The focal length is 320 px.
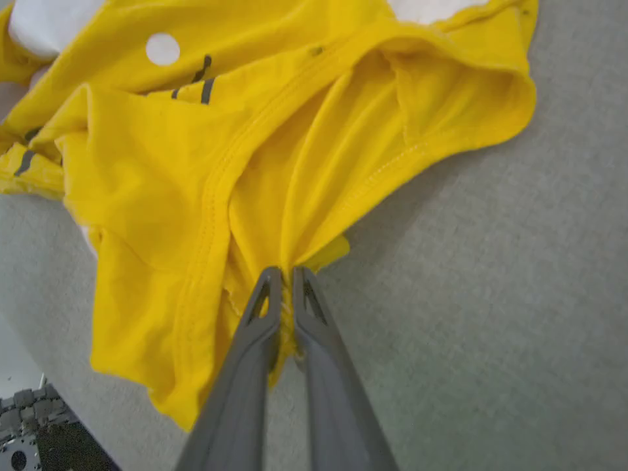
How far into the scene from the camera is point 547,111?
146 mm

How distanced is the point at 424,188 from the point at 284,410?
0.11 metres

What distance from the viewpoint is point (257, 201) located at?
4.83 inches

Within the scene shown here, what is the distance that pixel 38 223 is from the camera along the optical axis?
183mm

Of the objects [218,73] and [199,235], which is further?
[218,73]

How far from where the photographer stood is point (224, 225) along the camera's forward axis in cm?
11.4

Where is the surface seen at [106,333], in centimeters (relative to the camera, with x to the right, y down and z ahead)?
(-6.7, 3.2, 9.9)

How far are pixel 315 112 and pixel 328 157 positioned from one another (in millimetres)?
22

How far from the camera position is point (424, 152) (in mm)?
130

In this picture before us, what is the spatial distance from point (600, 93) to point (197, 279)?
0.613 feet

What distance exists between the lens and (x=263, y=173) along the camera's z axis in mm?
127

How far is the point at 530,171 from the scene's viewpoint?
0.14 m

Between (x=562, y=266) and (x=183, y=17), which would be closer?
(x=562, y=266)

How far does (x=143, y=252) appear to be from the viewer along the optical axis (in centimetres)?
10.8

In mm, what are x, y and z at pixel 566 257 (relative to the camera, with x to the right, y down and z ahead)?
(96, 8, 128)

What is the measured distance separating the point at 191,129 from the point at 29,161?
0.11m

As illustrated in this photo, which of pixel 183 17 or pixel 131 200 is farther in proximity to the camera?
pixel 183 17

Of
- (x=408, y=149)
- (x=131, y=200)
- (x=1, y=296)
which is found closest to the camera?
(x=131, y=200)

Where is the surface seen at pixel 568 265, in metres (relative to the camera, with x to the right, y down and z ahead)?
(0.096, 0.012, 0.127)

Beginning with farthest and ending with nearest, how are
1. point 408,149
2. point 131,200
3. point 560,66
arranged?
point 560,66 > point 408,149 > point 131,200

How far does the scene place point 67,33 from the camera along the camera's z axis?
157 millimetres

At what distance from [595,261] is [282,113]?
0.13 meters

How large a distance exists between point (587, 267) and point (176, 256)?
153 millimetres
